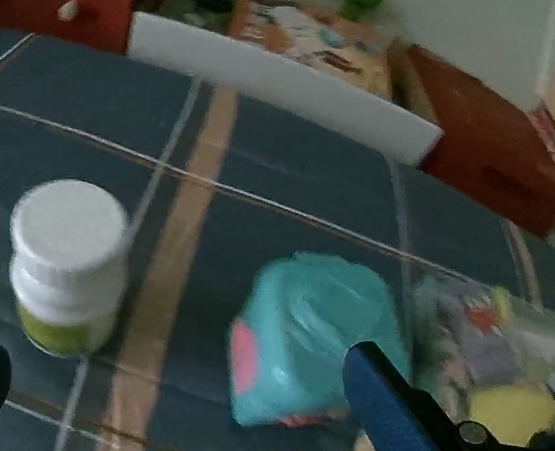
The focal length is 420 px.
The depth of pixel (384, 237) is thirty-nine centimetres.
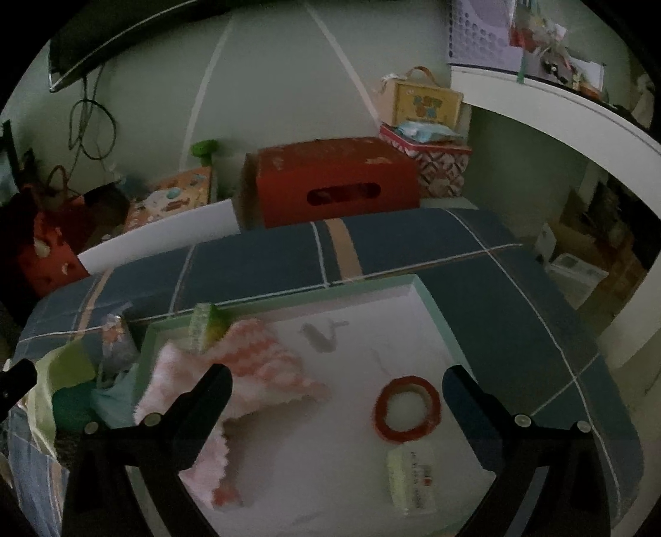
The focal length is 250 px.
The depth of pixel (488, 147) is sixty-nine centimetres.
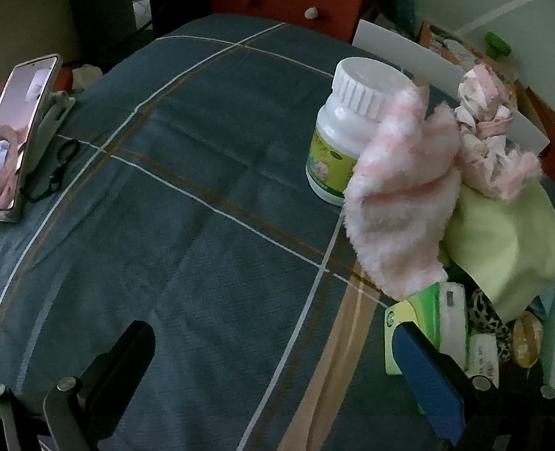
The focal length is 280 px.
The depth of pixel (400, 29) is forty centimetres.
